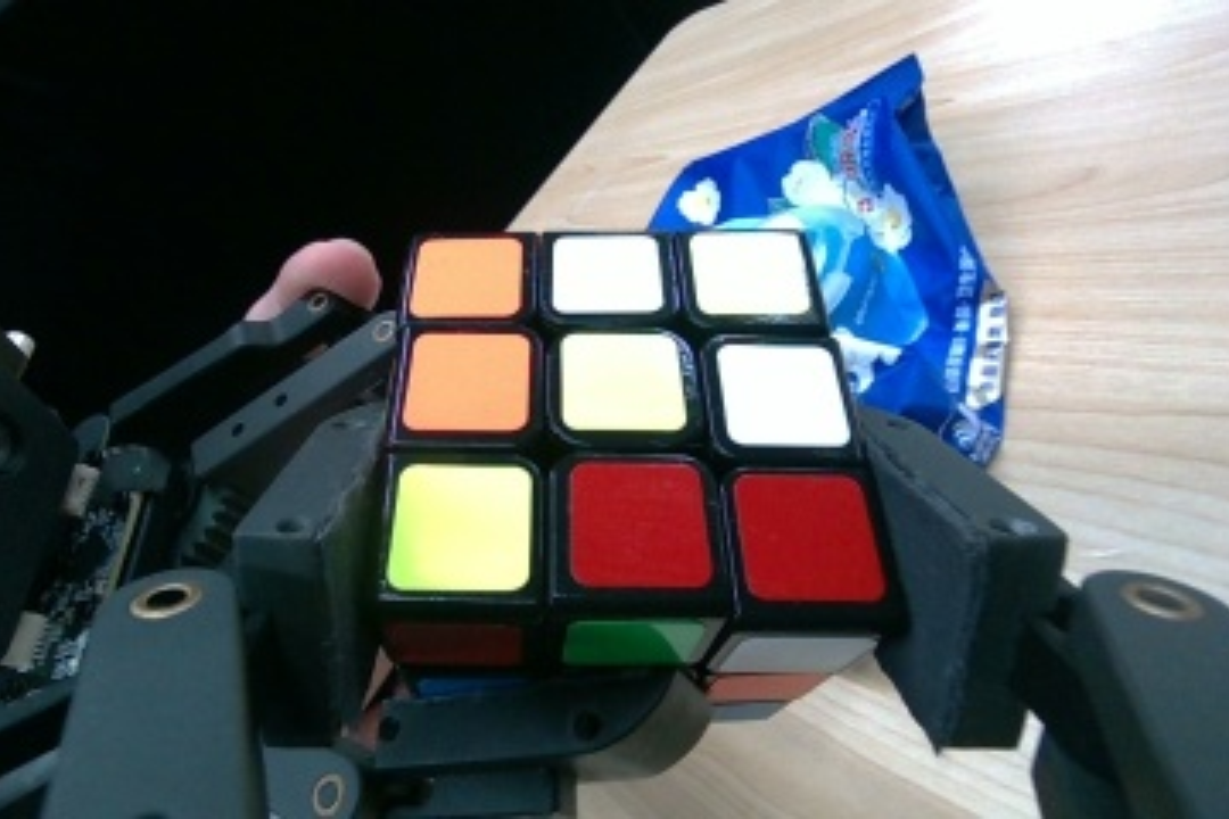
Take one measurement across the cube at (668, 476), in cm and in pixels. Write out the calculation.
Real size ≈ 5.5 cm
Endpoints: (387, 476), (868, 476)
Size in pixels = 868 - 387 = 481 px
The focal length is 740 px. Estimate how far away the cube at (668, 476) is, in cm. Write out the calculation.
Depth = focal length · real size / size in pixels = 740 · 5.5 / 481 = 8.5 cm
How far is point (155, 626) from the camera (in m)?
0.06
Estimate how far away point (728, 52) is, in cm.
51.5
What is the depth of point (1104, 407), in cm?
20.4
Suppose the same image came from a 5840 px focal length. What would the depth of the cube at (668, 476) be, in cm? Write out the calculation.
Depth = focal length · real size / size in pixels = 5840 · 5.5 / 481 = 66.8 cm
